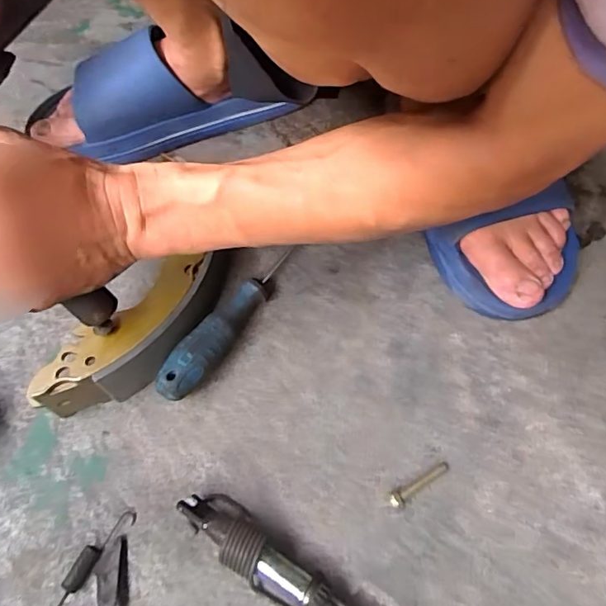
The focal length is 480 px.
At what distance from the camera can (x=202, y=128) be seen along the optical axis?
1.537 ft

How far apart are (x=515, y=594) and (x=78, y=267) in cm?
29.7

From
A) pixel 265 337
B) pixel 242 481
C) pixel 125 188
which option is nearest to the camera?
pixel 125 188

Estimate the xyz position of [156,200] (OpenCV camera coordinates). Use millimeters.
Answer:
(-83, -62, 283)

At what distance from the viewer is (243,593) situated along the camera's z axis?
11.61 inches

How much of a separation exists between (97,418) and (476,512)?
24.7 centimetres

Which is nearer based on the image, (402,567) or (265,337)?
(402,567)

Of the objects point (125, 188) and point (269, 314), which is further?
point (269, 314)

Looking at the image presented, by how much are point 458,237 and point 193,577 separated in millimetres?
266

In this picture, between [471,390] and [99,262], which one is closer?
[99,262]

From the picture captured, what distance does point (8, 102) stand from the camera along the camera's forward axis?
51.3cm

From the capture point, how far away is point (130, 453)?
33.9 centimetres

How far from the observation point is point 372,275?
1.260ft

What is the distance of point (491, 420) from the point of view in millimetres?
325

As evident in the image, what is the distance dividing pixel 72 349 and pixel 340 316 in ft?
0.607

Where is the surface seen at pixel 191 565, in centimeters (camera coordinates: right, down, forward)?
(-5.8, 14.0, 30.3)

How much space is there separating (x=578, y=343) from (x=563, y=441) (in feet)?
0.243

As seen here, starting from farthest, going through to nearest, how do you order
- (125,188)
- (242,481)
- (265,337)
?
(265,337) → (242,481) → (125,188)

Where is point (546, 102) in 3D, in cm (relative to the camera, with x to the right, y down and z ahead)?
(11.4, -9.3, 20.0)

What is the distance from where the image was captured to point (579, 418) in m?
0.322

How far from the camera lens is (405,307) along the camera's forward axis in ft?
1.218

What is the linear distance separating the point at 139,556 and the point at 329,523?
0.107m

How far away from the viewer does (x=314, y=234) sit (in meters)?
0.283
